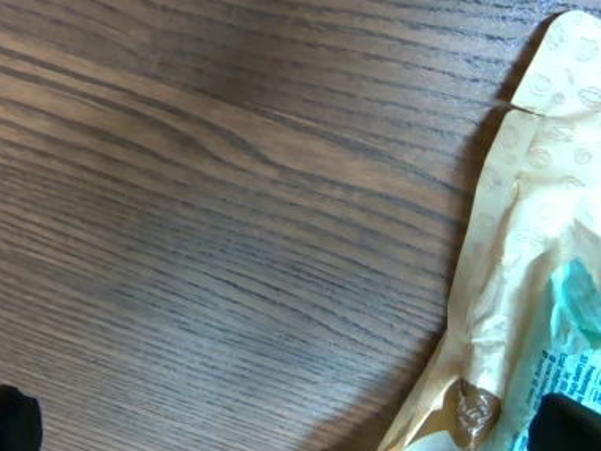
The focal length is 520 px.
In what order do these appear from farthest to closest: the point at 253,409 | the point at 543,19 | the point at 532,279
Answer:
the point at 253,409, the point at 532,279, the point at 543,19

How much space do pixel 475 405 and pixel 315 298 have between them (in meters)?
0.06

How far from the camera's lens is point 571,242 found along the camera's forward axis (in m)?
0.15

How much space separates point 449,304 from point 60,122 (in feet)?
0.44

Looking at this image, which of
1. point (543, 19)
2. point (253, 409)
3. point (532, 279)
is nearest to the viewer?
point (543, 19)

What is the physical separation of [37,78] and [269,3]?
0.07 metres

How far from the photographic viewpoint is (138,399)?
0.19 metres

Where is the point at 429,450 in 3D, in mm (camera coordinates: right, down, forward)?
(42, 74, 169)

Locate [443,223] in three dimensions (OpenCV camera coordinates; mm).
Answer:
(43, 0, 157)

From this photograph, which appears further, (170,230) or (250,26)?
(170,230)

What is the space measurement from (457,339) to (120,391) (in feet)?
0.40

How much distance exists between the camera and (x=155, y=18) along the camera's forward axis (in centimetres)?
14.5

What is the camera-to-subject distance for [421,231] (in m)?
0.16

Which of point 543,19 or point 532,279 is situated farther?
point 532,279

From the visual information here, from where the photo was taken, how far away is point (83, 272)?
0.17 meters

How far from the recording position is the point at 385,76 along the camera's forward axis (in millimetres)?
145

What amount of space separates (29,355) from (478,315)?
0.527ft

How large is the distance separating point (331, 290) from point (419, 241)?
32 mm

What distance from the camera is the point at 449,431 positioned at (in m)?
0.17

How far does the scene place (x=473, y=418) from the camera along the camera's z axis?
0.16 m

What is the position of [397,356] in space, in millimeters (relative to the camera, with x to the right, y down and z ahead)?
(32, 44, 173)

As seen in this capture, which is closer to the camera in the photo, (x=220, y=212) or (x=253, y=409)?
(x=220, y=212)

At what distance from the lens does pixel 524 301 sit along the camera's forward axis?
158 millimetres
